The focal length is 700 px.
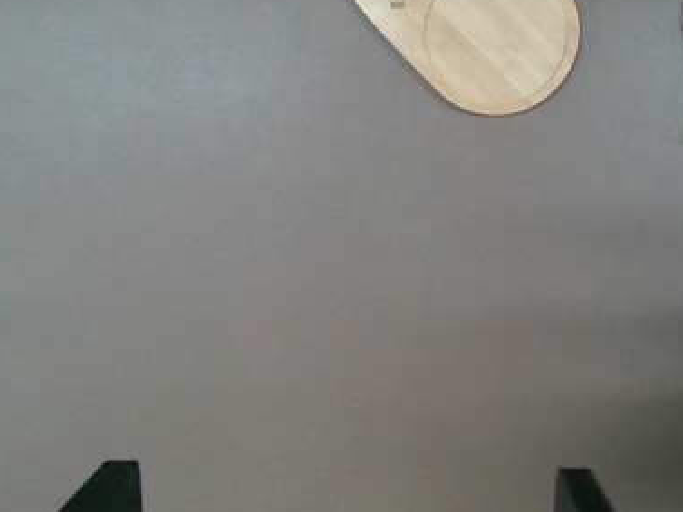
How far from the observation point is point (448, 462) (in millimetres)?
651

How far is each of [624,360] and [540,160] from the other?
7.81 inches

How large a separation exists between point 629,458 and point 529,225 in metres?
0.240

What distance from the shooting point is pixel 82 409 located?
0.672 m

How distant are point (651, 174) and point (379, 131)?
9.43 inches

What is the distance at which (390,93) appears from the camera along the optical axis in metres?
0.599

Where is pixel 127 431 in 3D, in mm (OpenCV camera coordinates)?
(-198, 163, 672)

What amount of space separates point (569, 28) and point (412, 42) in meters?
0.133

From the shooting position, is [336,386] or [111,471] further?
[336,386]

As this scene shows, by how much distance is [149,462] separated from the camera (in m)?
0.675

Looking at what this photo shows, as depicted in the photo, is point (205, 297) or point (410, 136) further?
point (205, 297)

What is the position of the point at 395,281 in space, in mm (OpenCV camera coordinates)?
(49, 22, 626)

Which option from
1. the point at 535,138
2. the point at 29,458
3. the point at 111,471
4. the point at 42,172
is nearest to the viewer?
the point at 111,471

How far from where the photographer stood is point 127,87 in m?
0.617

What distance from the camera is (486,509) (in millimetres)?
655

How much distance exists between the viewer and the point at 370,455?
65.6 centimetres

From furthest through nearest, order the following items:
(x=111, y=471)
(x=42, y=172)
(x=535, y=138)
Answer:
(x=42, y=172), (x=535, y=138), (x=111, y=471)

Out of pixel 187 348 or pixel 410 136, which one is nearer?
pixel 410 136

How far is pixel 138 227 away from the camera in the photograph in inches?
25.10

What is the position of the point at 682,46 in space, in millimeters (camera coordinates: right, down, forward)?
(289, -178, 571)

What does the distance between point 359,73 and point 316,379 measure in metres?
0.276

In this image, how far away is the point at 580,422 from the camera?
0.633 m

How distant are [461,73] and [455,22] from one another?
1.65 inches
